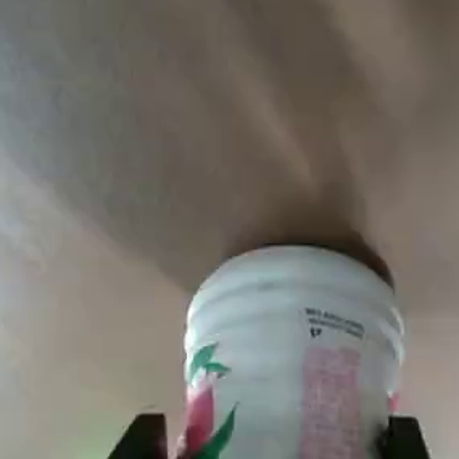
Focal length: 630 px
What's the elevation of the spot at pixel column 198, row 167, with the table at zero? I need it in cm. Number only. 0.0
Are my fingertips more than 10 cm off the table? no
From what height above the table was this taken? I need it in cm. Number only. 10.5
